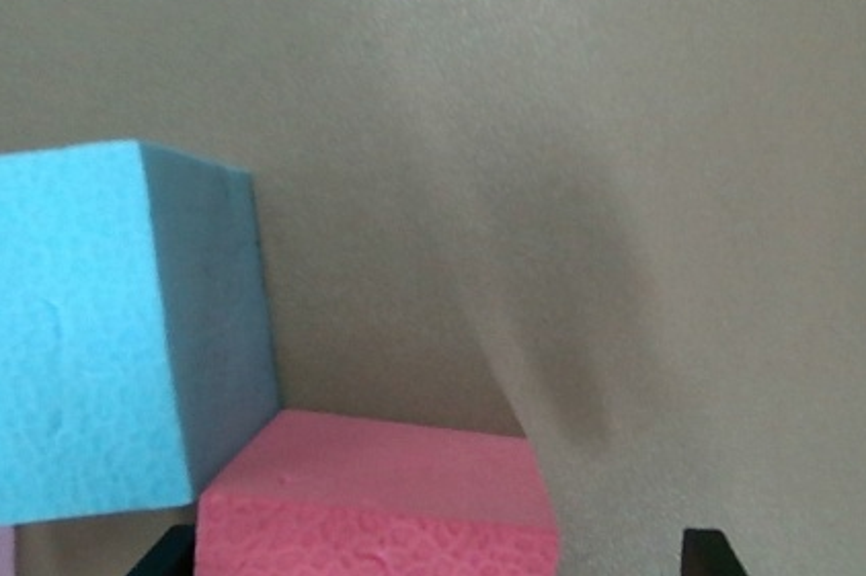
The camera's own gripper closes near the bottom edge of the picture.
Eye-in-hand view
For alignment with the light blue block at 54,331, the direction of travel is left.
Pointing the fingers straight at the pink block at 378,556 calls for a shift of 9 mm to the left and 18 mm up.
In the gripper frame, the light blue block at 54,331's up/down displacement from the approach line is 56 mm up.
